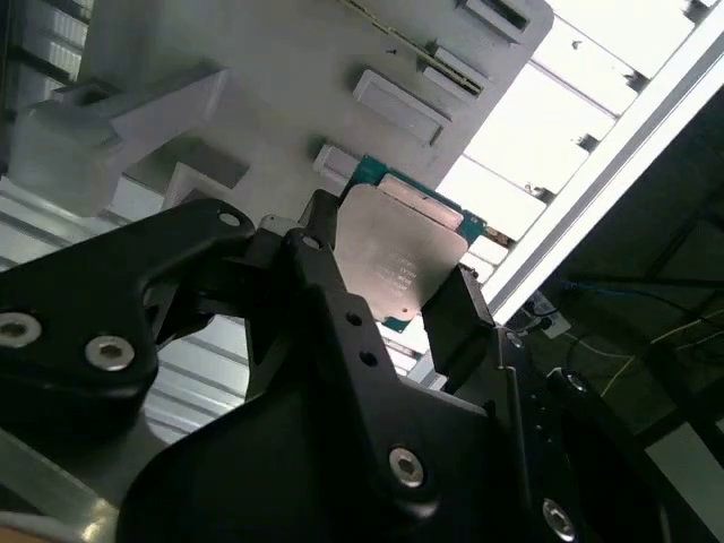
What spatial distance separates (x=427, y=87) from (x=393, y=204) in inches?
5.70

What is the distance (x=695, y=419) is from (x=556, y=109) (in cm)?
123.4

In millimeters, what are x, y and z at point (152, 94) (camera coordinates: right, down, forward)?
(-87, -72, 185)

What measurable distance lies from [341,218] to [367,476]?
9.2 cm

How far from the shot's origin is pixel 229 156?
280mm

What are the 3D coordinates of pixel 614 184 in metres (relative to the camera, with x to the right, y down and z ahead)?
(0.162, -0.053, 0.284)

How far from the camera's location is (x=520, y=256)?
314 millimetres

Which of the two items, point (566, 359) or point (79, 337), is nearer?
point (79, 337)

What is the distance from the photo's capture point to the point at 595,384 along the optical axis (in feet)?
4.806

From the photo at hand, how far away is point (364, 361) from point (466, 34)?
0.219 metres

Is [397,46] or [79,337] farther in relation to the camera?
[397,46]

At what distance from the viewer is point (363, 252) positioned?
0.480 feet

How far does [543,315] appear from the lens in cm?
129.1

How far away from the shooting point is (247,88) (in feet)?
0.848

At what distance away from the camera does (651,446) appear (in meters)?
1.564

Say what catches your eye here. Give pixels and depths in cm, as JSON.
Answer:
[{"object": "grey fixture plate", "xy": [284, 68], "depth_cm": 25.2}, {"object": "cpu", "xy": [396, 255], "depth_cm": 14.6}]

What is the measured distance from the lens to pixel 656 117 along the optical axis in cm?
26.1

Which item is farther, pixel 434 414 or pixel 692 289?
pixel 692 289
